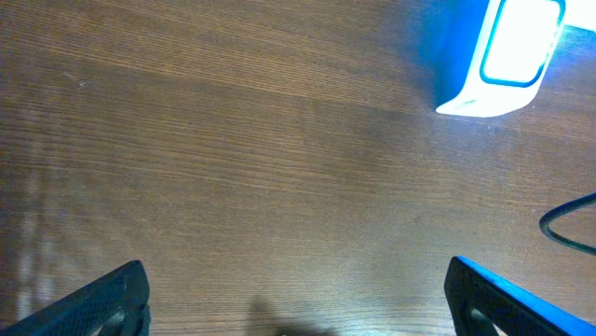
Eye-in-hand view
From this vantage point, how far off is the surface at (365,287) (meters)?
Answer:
It's roughly 0.357 m from the lens.
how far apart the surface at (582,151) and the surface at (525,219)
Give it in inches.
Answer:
The distance is about 5.0 in.
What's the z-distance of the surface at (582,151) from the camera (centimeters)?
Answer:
Roughly 41.2 cm.
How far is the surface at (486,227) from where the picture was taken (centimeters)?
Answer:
38.6 cm or so.
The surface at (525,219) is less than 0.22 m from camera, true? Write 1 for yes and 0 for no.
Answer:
0
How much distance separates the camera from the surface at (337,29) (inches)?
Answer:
Approximately 13.3 in.
